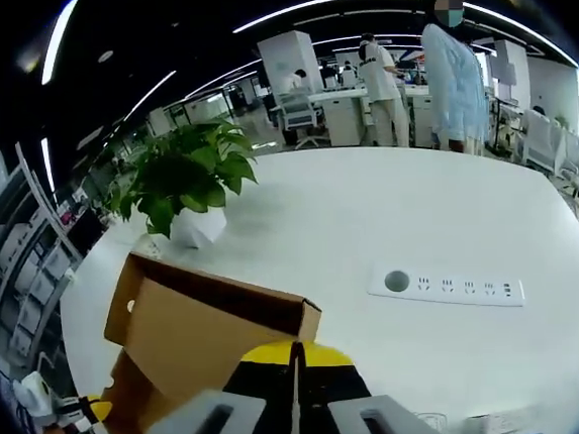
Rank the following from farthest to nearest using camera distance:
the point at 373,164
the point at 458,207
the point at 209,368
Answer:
1. the point at 373,164
2. the point at 458,207
3. the point at 209,368

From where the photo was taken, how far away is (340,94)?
8.610ft

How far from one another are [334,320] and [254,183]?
0.57m

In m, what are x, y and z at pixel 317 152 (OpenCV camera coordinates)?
(0.111, -0.260, 0.830)

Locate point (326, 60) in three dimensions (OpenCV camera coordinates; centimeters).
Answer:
(90.5, -417.4, 443.5)

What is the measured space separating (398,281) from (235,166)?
1.233 ft

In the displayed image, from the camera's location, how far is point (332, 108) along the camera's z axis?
8.492 feet

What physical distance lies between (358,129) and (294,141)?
1.14 meters

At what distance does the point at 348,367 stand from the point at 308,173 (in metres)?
0.66

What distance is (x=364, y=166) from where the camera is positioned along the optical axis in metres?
0.64

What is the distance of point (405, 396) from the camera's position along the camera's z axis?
158mm

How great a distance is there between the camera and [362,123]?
280.8 centimetres

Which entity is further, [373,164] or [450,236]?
[373,164]

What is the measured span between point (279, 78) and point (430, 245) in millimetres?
5475

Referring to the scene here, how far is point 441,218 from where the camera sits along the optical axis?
0.37 meters

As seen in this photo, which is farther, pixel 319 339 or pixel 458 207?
pixel 458 207

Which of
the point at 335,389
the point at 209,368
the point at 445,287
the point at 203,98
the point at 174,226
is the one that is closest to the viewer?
the point at 335,389

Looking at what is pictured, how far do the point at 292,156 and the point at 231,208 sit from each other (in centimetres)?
36.5

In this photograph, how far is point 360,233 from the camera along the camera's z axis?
40.6 centimetres

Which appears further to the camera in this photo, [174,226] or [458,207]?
[174,226]

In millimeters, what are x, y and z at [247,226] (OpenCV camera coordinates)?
(-108, 24, 538)

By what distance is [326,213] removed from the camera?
48.9cm

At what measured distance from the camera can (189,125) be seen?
0.41 metres
